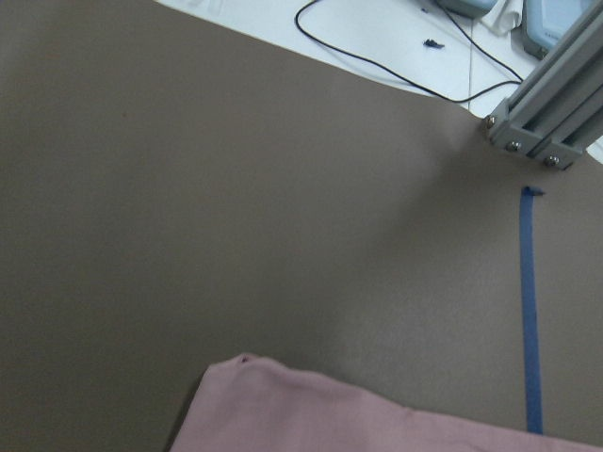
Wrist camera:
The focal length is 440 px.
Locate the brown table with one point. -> (236, 188)
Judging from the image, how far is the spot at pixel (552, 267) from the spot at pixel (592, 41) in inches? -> 5.8
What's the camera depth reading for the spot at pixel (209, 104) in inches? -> 11.5
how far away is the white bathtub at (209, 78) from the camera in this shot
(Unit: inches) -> Can't see any white bathtub
